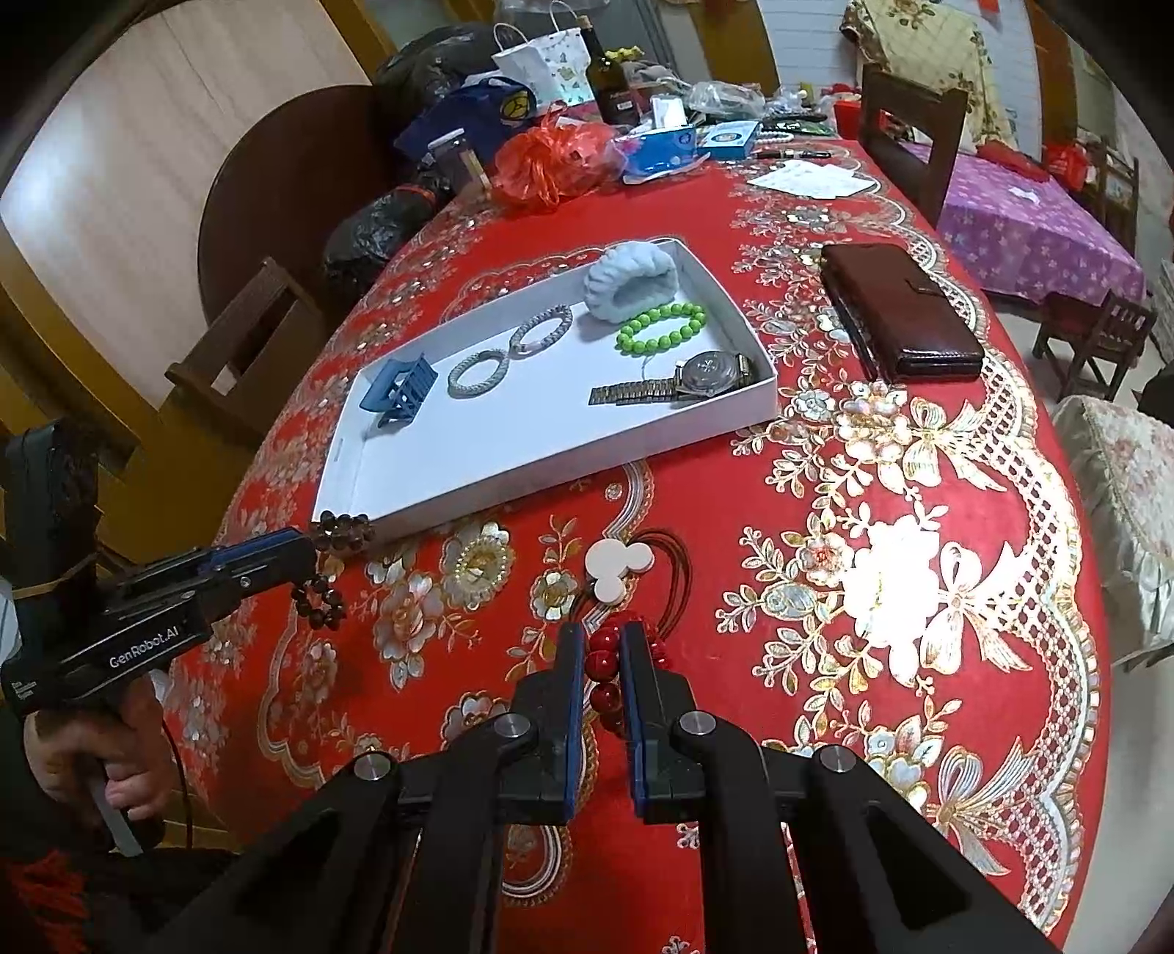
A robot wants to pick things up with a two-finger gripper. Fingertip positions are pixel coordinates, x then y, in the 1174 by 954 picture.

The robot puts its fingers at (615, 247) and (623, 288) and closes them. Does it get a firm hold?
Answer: No

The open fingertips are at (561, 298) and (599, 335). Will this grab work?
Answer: No

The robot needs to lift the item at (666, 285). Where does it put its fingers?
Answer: [[584, 316], [685, 275]]

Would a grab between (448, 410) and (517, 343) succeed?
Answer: No

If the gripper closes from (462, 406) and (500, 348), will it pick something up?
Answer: Yes

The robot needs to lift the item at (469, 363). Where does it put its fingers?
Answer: [[454, 409], [507, 345]]

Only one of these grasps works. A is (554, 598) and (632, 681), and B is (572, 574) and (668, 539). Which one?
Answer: B

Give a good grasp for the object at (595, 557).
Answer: [[580, 532], [661, 600]]

